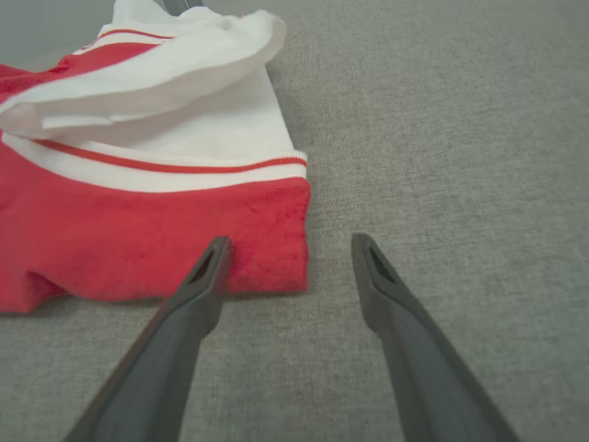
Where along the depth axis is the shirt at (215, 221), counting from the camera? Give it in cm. 11.7
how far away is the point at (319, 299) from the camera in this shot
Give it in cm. 11.0
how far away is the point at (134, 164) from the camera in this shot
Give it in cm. 13.1
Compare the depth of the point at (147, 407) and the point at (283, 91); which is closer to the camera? point at (147, 407)
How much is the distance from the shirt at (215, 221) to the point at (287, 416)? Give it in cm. 7.1
